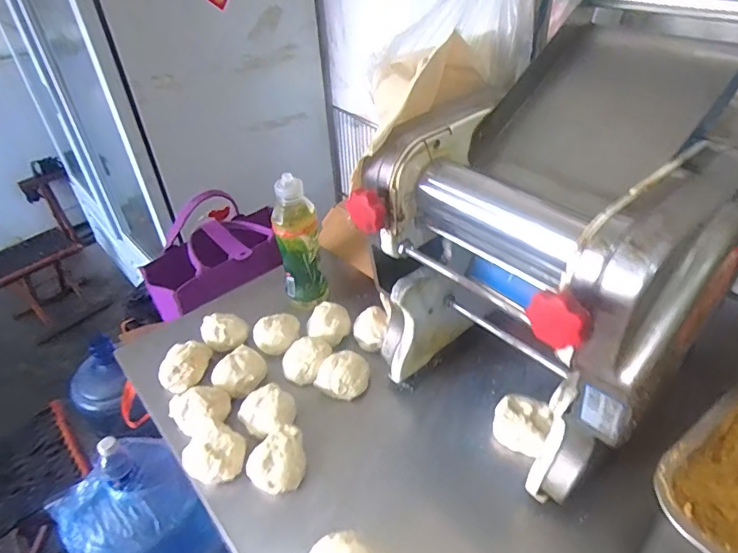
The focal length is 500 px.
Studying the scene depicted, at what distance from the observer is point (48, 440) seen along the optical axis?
4.118 ft

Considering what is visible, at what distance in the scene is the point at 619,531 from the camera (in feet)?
1.816

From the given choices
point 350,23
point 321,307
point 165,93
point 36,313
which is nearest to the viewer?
point 321,307

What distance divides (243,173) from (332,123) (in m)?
0.315

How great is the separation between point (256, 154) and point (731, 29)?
107.8 centimetres

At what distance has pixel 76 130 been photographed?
1.749 m

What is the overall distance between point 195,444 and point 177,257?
1.621 feet

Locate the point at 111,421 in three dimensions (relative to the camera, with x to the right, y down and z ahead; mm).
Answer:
(-692, 389, 1352)

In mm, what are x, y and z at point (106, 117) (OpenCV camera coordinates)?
(-999, -606, 1915)

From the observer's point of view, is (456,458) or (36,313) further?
(36,313)

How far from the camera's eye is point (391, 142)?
0.495 meters

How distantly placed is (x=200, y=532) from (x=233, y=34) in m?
1.127

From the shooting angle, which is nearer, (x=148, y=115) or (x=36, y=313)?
(x=148, y=115)

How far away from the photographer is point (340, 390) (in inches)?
26.82

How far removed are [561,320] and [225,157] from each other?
1.189 meters

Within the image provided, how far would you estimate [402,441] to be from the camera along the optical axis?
0.637 m

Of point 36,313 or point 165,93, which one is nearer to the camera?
point 165,93

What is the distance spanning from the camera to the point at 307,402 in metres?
0.685

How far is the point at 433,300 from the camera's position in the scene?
634mm

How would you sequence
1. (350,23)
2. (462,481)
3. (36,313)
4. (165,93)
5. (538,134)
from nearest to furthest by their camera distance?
(538,134)
(462,481)
(165,93)
(350,23)
(36,313)

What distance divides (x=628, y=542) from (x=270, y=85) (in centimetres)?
121.5

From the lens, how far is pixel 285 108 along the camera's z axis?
1.385 metres

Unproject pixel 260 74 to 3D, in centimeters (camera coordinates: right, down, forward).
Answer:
(-27.7, -51.3, 127.9)
